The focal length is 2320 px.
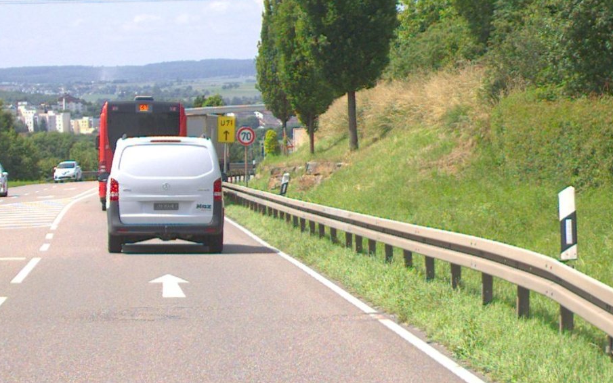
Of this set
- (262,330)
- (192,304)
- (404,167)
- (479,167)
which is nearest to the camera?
(262,330)

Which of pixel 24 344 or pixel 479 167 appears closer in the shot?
pixel 24 344

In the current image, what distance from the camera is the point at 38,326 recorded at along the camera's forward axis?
20654 mm

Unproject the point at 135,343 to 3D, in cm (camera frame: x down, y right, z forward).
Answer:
(124, -141, 1906)

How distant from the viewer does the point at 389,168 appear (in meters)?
60.1

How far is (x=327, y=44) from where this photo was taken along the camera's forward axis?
69.4m

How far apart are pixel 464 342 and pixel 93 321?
452cm

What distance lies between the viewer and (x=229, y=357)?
1765 centimetres

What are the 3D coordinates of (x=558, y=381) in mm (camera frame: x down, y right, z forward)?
(1172, 1556, 14363)

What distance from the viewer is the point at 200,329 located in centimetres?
2042

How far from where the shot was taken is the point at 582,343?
54.2 feet

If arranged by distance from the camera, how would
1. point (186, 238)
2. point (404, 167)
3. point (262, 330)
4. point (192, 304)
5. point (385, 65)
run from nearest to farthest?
point (262, 330)
point (192, 304)
point (186, 238)
point (404, 167)
point (385, 65)

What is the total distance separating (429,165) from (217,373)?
37.9 metres

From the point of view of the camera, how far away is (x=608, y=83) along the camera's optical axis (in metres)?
48.1

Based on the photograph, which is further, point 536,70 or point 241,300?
point 536,70

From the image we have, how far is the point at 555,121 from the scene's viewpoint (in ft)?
150

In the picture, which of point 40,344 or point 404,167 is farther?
point 404,167

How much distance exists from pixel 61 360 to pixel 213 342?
6.71 ft

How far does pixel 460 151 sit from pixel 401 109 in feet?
60.2

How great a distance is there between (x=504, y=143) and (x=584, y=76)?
5.10m

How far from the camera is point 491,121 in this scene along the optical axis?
54.3 m

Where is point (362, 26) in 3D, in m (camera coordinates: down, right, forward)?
(-4.81, 1.62, 68.29)

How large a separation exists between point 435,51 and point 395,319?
57071 mm
